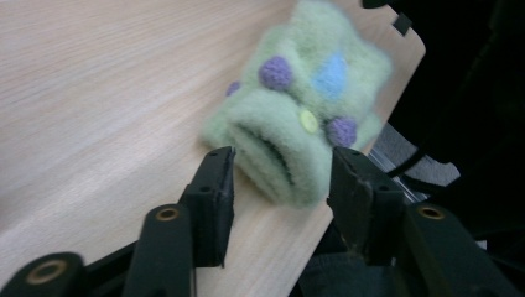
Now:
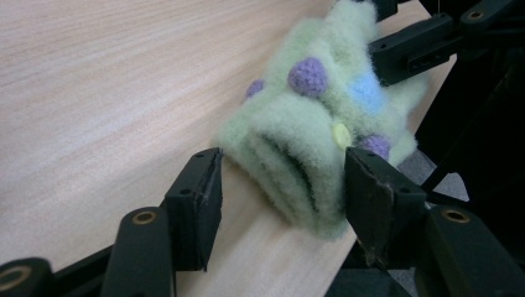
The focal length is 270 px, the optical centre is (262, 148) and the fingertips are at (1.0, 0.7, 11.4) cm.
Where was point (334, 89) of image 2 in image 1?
[298, 82]
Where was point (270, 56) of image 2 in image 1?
[245, 61]
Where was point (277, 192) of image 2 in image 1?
[257, 173]
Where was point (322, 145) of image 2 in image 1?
[290, 127]
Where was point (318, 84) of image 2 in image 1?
[283, 79]
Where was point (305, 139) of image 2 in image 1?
[274, 123]
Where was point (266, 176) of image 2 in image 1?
[246, 160]
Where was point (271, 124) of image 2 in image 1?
[244, 114]
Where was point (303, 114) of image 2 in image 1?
[272, 104]
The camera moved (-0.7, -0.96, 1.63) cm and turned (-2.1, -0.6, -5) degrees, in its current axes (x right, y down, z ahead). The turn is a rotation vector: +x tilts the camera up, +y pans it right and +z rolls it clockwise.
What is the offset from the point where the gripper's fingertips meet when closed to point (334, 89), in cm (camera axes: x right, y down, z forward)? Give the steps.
Same point in image 1: (298, 82)
Lens distortion: small
Without the rotation = (298, 82) rotated by (2.1, 0.6, 5) degrees = (307, 75)
Shift in x = 307 − 334 = -27 px
Pixels from centre = 307 − 262 = 45 px
Depth = (focal length × move right − pixels from centre × move ahead) ÷ shift = (270 × (-0.7) − 45 × 1.63) ÷ (-27) = (-189 − 73.35) ÷ (-27) = -262.35 ÷ (-27) = 9.7 cm
Right of the camera = (x − centre x) × depth ÷ focal length = (334 − 262) × 9.7 ÷ 270 = 2.6 cm
Down from the camera = (y − centre y) × depth ÷ focal length = (89 − 148) × 9.7 ÷ 270 = -2.1 cm
Offset = (right, down, depth) − fingertips = (2.6, -2.1, 9.7) − (1.0, 0.7, 11.4) = (1.6, -2.8, -1.7) cm
Between the fingers? no
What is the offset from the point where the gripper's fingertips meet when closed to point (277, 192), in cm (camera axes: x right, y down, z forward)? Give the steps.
Same point in image 1: (257, 173)
Lens distortion: small
Without the rotation = (257, 173) rotated by (2.1, 0.6, 5) degrees = (258, 163)
Shift in y = 163 − 192 = -29 px
Pixels from centre = 163 − 148 = 15 px
Depth = (focal length × move down − pixels from centre × move ahead) ÷ shift = (270 × (-0.96) − 15 × 1.63) ÷ (-29) = (-259.2 − 24.45) ÷ (-29) = -283.65 ÷ (-29) = 9.8 cm
Right of the camera = (x − centre x) × depth ÷ focal length = (277 − 262) × 9.8 ÷ 270 = 0.5 cm
Down from the camera = (y − centre y) × depth ÷ focal length = (192 − 148) × 9.8 ÷ 270 = 1.6 cm
Offset = (right, down, depth) − fingertips = (0.5, 1.6, 9.8) − (1.0, 0.7, 11.4) = (-0.5, 0.9, -1.6) cm
Between the fingers? yes
